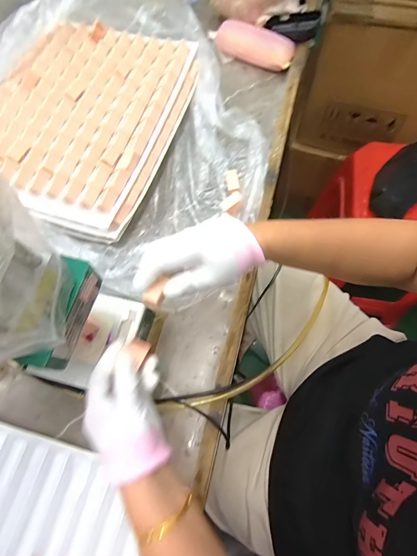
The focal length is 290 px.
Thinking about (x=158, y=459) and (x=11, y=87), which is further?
(x=11, y=87)

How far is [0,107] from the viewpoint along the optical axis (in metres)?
0.519

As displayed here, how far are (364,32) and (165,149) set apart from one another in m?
0.507

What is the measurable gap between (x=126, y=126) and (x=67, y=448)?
1.578 ft

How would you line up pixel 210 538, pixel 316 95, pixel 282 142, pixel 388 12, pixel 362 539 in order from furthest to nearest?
pixel 316 95 > pixel 388 12 > pixel 282 142 > pixel 210 538 > pixel 362 539

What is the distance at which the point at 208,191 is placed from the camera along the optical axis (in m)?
0.508

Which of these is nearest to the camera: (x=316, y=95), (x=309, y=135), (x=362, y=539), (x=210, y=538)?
(x=362, y=539)

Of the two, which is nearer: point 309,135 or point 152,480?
point 152,480

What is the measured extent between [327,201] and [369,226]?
31.21 inches

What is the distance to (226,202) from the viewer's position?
47.7 cm

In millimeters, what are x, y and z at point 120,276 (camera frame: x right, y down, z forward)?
(-127, 1, 429)

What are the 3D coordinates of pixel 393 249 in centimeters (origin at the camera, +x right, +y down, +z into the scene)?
(20.7, -2.9, 33.0)

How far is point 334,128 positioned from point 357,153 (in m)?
0.153

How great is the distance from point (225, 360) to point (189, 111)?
1.436 ft

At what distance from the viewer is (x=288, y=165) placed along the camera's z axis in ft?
3.218

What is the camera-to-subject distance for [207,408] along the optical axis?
34.7cm

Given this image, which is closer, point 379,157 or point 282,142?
point 282,142

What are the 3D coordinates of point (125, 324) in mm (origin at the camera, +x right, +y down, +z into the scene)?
(-109, 63, 381)

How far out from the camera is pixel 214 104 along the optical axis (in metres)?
0.522

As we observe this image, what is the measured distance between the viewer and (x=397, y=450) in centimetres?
23.3

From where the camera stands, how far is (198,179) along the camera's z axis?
0.514 m

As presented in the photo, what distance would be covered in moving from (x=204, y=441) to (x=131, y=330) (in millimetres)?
163

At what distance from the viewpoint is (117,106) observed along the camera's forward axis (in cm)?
51.7
